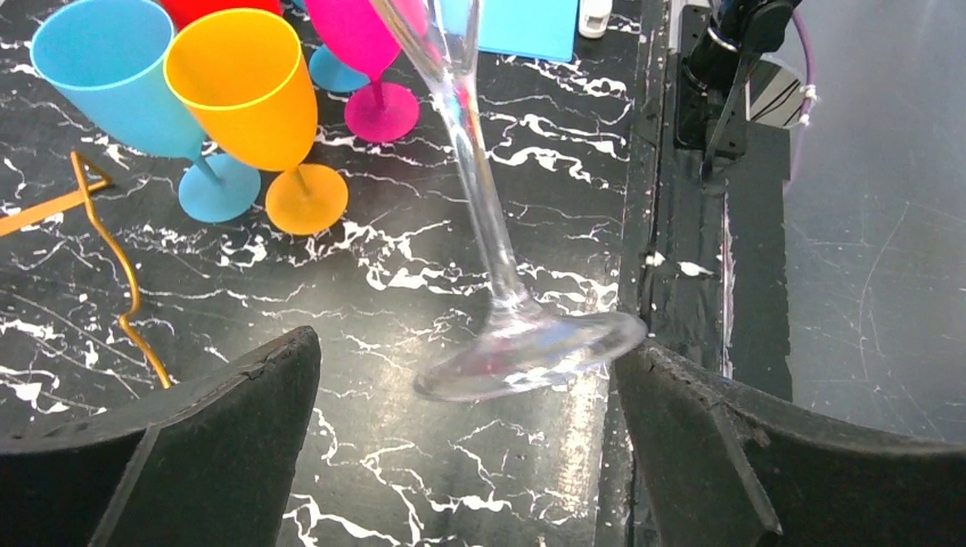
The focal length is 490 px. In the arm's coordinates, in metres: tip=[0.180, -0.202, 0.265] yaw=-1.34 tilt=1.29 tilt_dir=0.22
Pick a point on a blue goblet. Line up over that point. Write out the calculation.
Blue goblet: pixel (101, 40)
Spot straight below the gripper: (456, 432)
Offset right in the picture ≈ -0.248 m
Offset up in the picture ≈ 0.239 m
Picture right, in the arm's axes = (cos(yaw), sin(yaw)) = (cos(-1.34), sin(-1.34)) = (0.229, -0.973)
Picture up, in the arm's axes = (-sin(yaw), cos(yaw)) = (0.973, 0.229)
Move = offset right × picture right + offset up × picture up = -0.248 × (0.229, -0.973) + 0.239 × (0.973, 0.229) = (0.176, 0.296) m
Target = tip + move = (0.180, -0.202) + (0.176, 0.296) = (0.356, 0.094) m
Length of the move = √(0.176² + 0.296²) = 0.344 m
Lined up already (within 0.02 m)? 0.344 ≥ 0.02, so no
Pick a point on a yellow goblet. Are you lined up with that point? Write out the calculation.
Yellow goblet: pixel (236, 71)
Spot straight below the gripper: (456, 432)
Offset right in the picture ≈ -0.161 m
Offset up in the picture ≈ 0.229 m
Picture right, in the arm's axes = (cos(yaw), sin(yaw)) = (cos(-1.34), sin(-1.34)) = (0.229, -0.973)
Picture up, in the arm's axes = (-sin(yaw), cos(yaw)) = (0.973, 0.229)
Move = offset right × picture right + offset up × picture up = -0.161 × (0.229, -0.973) + 0.229 × (0.973, 0.229) = (0.186, 0.209) m
Target = tip + move = (0.180, -0.202) + (0.186, 0.209) = (0.366, 0.007) m
Length of the move = √(0.186² + 0.209²) = 0.280 m
Lined up (within 0.02 m)? 0.280 ≥ 0.02, so no
